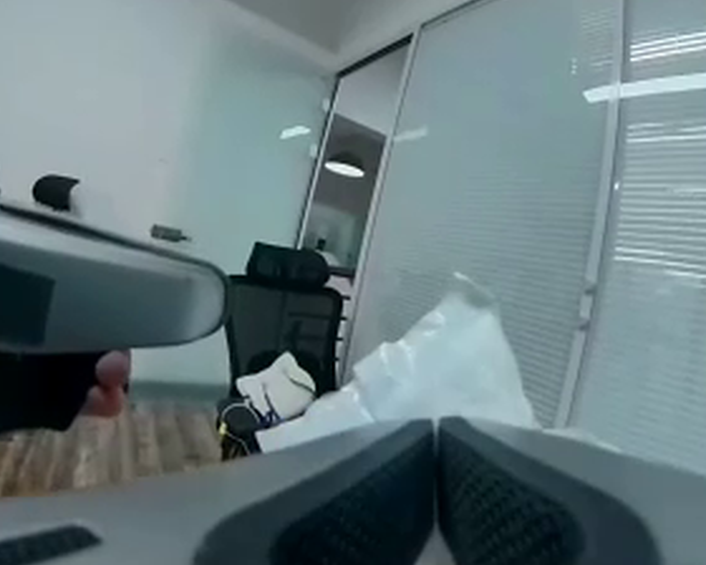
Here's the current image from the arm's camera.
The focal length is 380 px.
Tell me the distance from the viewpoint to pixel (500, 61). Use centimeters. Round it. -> 119
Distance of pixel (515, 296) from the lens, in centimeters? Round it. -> 106
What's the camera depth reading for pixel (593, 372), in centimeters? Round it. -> 83
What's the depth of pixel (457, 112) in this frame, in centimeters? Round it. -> 135
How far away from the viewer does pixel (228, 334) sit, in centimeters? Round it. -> 141
